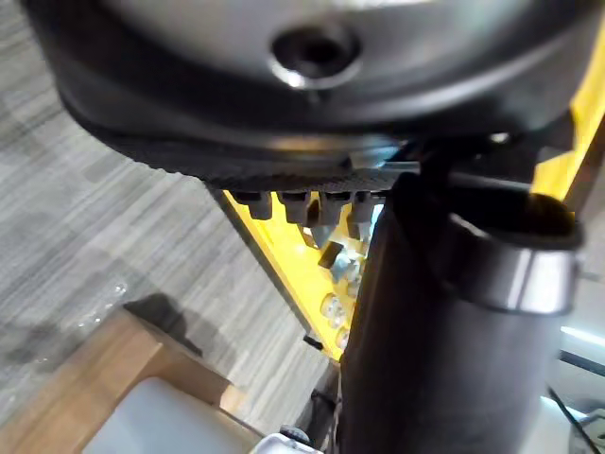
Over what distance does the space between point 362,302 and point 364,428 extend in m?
0.030

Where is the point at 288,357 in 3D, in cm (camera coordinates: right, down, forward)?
(-15.6, 67.4, 166.0)

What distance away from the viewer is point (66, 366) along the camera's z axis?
2.157ft

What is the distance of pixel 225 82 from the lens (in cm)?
4.3

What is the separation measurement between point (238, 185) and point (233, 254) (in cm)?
100.2

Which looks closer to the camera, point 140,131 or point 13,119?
point 140,131

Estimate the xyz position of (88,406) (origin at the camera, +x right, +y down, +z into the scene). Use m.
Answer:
(-0.469, 0.336, 0.580)

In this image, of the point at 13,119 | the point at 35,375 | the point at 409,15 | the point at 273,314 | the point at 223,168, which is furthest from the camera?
the point at 273,314

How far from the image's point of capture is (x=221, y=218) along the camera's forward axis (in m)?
0.947

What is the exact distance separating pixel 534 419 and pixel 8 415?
98.7cm

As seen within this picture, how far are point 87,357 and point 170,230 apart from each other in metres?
0.360

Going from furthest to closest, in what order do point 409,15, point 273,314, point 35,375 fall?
point 273,314 → point 35,375 → point 409,15

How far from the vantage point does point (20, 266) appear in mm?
567

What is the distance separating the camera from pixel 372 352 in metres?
0.064

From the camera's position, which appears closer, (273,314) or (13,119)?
(13,119)

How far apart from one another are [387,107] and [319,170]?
0.076ft

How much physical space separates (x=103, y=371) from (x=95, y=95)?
0.778m

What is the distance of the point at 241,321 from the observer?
1199mm

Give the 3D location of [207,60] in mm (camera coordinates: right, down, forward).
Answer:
(-16, -26, 41)

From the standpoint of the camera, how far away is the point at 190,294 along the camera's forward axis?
93.7 cm

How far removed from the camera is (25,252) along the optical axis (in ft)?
1.861

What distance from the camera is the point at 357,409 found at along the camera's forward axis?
7.0 centimetres

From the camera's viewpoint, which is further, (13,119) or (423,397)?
(13,119)
